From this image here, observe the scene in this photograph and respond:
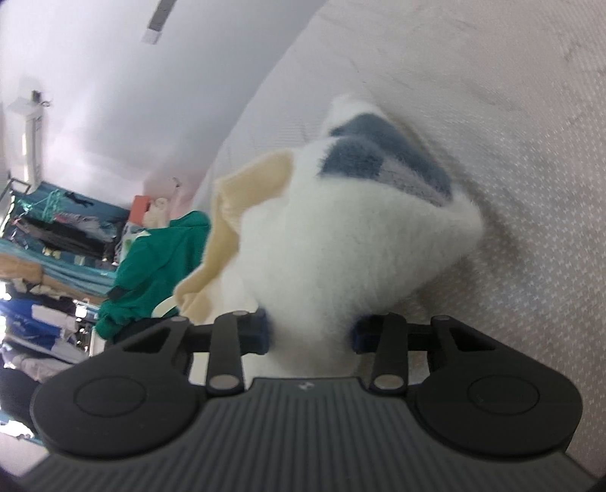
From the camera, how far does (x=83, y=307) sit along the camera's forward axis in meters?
1.099

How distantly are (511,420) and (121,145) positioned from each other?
1902 millimetres

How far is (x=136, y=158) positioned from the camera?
150.2 centimetres

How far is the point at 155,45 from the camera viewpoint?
3.325 ft

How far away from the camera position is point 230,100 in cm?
135.5

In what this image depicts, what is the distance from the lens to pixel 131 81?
3.693ft

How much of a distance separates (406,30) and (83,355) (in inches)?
71.37

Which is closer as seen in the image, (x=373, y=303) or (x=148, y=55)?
(x=373, y=303)

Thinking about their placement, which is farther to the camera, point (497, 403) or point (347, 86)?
point (347, 86)

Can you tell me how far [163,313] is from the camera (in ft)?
1.683

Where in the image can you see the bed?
(530,189)

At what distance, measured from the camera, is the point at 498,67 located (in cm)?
12.4

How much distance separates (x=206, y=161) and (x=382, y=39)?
158.1cm

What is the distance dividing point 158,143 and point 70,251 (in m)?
0.866

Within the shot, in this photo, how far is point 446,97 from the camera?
15.8 cm

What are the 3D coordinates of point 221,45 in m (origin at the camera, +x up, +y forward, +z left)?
(0.906, 1.102, 0.427)

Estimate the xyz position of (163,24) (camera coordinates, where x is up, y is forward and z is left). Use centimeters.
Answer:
(100.2, 93.9, 70.1)

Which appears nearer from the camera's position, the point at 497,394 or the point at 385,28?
the point at 497,394
